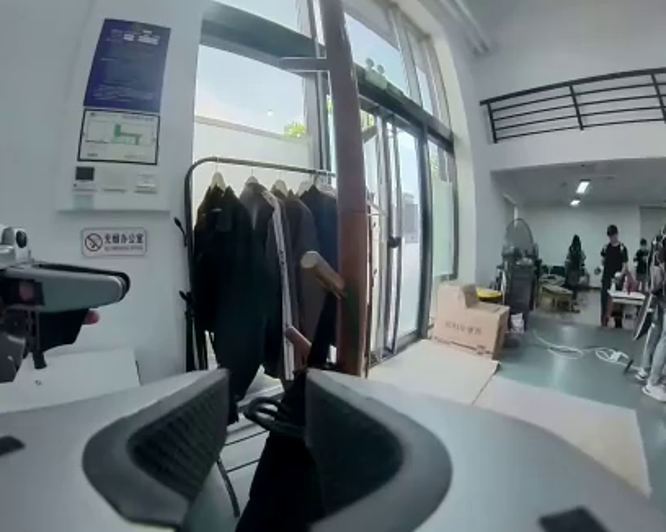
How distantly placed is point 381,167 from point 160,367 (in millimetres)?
2219

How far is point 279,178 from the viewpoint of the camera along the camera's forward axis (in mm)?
1072

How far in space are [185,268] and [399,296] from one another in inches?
79.67

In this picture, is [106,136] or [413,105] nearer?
[106,136]

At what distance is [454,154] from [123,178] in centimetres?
396.5

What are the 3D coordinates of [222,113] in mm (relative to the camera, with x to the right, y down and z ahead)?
(-603, -903, 1186)

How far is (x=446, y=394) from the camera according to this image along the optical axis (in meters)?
1.857

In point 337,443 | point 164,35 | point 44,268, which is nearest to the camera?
point 337,443

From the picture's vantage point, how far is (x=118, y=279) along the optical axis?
0.522 ft

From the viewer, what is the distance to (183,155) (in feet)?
2.555

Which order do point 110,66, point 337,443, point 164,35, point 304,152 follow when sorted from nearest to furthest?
1. point 337,443
2. point 110,66
3. point 164,35
4. point 304,152

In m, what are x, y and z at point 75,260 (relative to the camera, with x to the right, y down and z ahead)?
(-0.877, -0.009, 0.561)

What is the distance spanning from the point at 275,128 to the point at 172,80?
80.6 centimetres

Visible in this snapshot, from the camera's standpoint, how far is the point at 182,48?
0.694 metres

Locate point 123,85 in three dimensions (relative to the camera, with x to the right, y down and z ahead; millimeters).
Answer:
(-742, -691, 565)

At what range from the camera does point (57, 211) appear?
49.6cm

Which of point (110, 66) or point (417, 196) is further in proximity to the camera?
point (417, 196)

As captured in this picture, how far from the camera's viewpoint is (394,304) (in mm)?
2427

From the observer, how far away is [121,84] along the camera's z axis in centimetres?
56.0

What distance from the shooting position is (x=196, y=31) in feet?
2.367

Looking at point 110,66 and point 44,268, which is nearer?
point 44,268

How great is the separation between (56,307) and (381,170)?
7.708 feet

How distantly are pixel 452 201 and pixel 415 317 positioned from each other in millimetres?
1756
